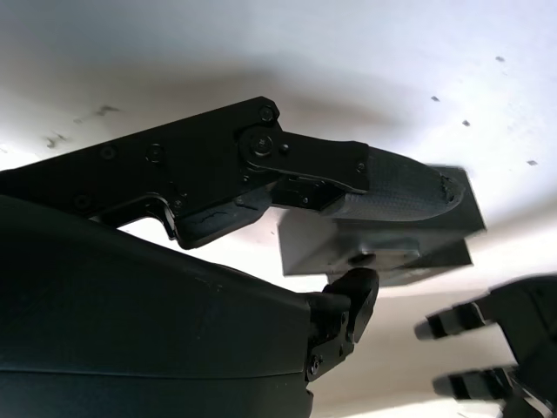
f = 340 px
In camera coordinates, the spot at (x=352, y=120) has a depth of 140 mm.
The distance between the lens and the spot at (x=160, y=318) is 60 mm.
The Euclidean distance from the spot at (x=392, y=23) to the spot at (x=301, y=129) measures 54 mm.
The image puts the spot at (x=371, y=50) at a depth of 108 mm.
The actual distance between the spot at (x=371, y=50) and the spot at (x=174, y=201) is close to 78 mm.
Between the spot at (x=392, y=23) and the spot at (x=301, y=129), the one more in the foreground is the spot at (x=392, y=23).
